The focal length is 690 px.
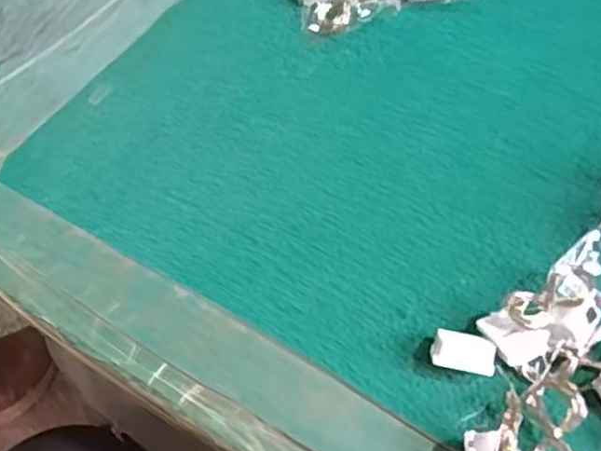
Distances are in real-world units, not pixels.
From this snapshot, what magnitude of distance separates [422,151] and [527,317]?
12.0 centimetres

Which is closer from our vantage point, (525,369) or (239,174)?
(525,369)

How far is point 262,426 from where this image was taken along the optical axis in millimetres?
314

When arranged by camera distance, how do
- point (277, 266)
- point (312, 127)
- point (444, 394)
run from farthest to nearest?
point (312, 127) > point (277, 266) > point (444, 394)

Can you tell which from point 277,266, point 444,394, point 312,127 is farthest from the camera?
point 312,127

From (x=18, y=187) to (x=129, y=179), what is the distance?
0.064 metres

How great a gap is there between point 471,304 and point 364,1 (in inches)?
8.38

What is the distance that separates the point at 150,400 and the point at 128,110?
0.186m

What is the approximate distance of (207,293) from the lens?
35.1cm

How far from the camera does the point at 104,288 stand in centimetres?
35.0

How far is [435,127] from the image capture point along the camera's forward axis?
41.7 centimetres

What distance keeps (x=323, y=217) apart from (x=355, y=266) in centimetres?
3.4

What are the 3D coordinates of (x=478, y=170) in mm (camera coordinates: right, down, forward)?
(95, -28, 402)

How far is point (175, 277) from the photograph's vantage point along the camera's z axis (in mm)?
355

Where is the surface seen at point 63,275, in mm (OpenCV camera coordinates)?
(-127, 27, 355)

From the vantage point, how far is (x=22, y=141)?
40.6cm

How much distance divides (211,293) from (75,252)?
0.079 metres

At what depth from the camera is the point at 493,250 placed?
1.233ft

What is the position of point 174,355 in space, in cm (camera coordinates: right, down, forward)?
(-6.3, 6.5, 33.0)

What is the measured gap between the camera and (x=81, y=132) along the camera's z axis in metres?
0.408

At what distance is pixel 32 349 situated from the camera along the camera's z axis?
0.896 m

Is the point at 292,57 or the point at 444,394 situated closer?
the point at 444,394
